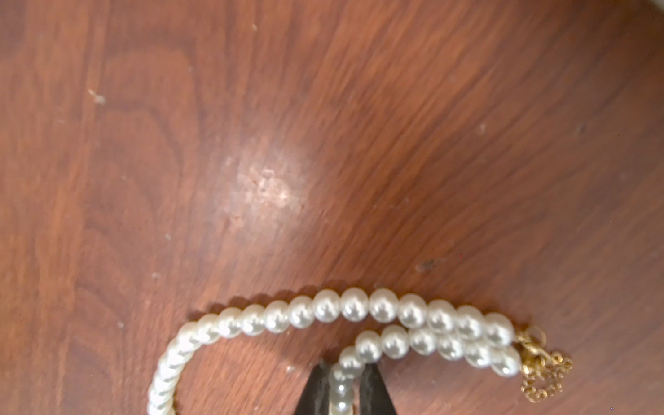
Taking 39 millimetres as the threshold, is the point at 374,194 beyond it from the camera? Yep.
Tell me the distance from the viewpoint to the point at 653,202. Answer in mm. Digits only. 63
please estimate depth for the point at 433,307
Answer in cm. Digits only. 7.9
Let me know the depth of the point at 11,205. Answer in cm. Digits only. 8.5
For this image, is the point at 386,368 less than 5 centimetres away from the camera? Nope.
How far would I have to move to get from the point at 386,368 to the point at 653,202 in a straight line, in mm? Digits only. 76
